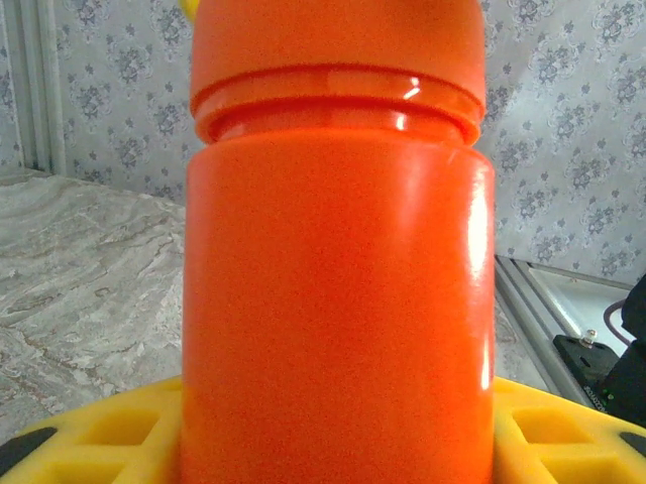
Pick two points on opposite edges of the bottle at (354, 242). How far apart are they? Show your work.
Physical size: about 4.7 cm
Opposite edges: (186, 242), (494, 242)
Apparent size = 494 - 186 = 308 px
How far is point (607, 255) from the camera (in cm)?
65.0
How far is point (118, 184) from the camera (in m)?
0.646
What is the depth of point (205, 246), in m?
0.055
